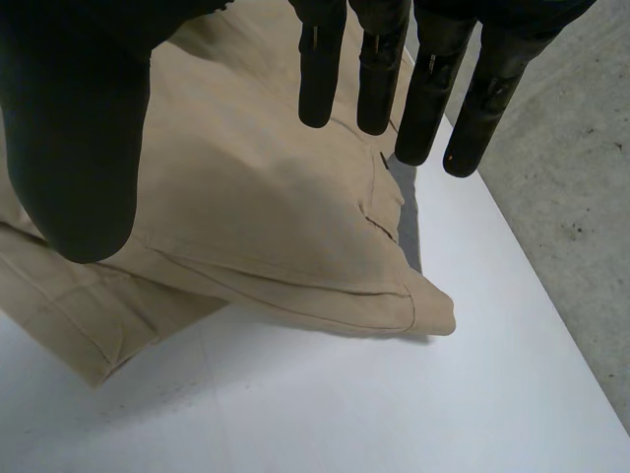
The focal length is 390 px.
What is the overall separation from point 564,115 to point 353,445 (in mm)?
554

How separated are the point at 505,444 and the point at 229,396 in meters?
0.241

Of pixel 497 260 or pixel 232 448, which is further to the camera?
pixel 497 260

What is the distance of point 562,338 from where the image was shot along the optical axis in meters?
0.512

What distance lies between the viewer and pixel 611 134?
50.7 cm

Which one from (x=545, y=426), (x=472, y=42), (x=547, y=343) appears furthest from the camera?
(x=472, y=42)

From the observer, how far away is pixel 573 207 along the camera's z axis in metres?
0.538

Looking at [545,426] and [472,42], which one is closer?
[545,426]

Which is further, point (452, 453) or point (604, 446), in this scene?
point (604, 446)

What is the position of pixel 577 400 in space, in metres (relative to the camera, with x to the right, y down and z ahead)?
(0.310, 0.195, 0.447)

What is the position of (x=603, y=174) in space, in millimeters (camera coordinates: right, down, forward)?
(391, -78, 513)

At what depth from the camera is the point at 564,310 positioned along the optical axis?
0.545 m

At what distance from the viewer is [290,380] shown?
0.202m

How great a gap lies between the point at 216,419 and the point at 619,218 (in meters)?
0.564

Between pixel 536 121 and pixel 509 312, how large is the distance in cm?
30.1

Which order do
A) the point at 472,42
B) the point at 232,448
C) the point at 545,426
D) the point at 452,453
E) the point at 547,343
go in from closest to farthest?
the point at 232,448 < the point at 452,453 < the point at 545,426 < the point at 547,343 < the point at 472,42

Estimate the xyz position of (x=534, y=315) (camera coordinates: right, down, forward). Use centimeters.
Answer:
(28.5, 10.6, 49.3)

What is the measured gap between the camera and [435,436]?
0.821 feet

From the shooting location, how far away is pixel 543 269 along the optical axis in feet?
1.848

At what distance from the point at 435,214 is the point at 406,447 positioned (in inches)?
11.90

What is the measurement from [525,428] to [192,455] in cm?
30.6

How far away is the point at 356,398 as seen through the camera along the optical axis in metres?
0.223

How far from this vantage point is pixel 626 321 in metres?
0.498
